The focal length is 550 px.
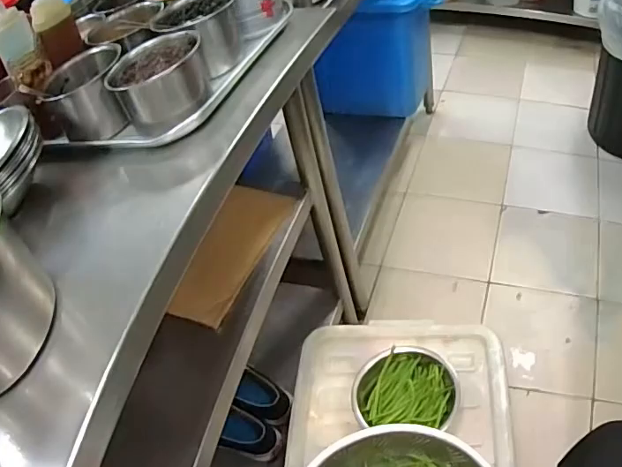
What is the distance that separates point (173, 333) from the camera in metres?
0.883

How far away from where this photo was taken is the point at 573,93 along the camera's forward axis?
1947 mm

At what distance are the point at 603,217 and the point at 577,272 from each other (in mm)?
250

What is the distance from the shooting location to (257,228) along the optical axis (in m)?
0.948

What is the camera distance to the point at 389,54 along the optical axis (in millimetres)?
1572

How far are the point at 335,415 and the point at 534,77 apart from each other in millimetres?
1759

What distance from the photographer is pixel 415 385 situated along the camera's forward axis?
862 millimetres

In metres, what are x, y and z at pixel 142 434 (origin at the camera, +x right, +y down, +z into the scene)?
(-0.273, 0.292, 0.772)

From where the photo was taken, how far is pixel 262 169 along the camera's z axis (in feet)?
5.523

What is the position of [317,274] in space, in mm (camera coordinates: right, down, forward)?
(17, 101, 1334)

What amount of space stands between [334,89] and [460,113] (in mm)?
513

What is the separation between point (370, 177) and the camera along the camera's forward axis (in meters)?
1.540

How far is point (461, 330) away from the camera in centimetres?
97.6

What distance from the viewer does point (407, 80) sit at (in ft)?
5.221

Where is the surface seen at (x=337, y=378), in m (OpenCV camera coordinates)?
(0.045, 0.262, 0.968)
